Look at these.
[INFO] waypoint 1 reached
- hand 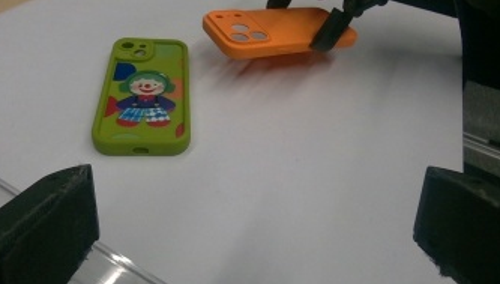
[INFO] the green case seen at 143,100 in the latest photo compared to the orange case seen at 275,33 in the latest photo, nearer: green case
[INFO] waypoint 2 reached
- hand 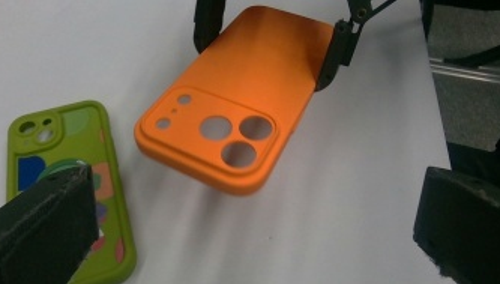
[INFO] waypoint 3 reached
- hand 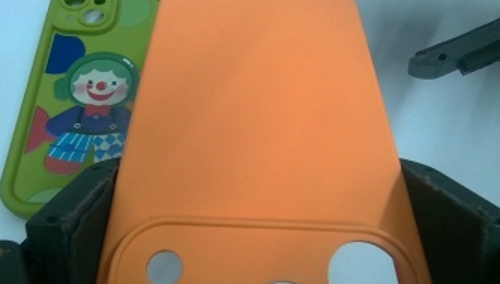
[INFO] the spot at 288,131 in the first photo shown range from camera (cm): 29.3
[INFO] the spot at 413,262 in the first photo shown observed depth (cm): 22.4
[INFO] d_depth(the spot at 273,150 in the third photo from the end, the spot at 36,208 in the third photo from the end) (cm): 21.2
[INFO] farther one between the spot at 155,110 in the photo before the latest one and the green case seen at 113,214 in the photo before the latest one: green case seen at 113,214 in the photo before the latest one
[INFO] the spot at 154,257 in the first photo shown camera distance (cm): 19.4
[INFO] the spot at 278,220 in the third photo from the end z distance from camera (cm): 22.9
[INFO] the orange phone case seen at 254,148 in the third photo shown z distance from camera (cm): 8.2
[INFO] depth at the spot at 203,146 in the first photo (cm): 26.3
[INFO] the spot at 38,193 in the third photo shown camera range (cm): 14.4
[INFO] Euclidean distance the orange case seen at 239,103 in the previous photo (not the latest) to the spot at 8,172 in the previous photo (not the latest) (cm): 17.5
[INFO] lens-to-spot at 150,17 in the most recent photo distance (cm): 20.5
